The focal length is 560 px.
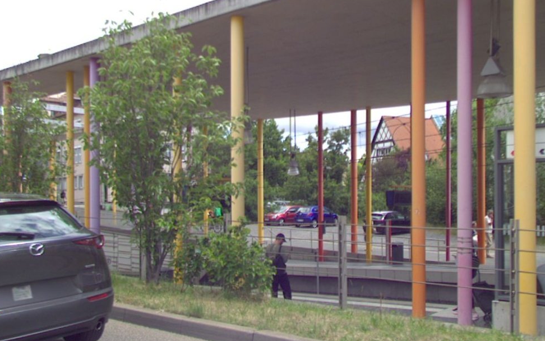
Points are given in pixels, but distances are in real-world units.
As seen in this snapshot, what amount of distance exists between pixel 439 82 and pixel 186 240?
13.7m

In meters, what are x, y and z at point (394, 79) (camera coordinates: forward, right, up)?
(18.42, 3.95, 2.85)

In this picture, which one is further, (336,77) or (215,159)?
(336,77)

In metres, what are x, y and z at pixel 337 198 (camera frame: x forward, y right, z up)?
(45.76, 5.28, -2.20)

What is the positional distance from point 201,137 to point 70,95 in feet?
35.5

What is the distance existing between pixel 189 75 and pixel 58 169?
4435 millimetres

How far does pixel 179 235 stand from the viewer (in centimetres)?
733

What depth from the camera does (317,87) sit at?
2008cm

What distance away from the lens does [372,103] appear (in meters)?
23.4

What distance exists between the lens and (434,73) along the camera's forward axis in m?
17.2

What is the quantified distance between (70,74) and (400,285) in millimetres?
13490

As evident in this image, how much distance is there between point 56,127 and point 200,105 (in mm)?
3955

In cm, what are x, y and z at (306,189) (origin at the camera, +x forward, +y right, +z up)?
(4579, 274, -151)

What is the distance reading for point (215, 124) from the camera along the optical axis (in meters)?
8.24

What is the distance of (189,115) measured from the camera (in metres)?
8.40

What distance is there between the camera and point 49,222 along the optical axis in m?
3.85

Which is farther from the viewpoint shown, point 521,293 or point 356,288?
point 356,288

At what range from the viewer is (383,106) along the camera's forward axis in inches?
957

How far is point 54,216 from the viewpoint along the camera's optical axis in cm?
472

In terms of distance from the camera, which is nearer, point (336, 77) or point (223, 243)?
point (223, 243)

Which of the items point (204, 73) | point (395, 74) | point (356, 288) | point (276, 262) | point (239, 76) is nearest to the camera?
point (276, 262)

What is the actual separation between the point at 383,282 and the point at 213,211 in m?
15.1

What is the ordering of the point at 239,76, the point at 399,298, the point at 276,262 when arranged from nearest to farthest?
the point at 276,262 < the point at 239,76 < the point at 399,298
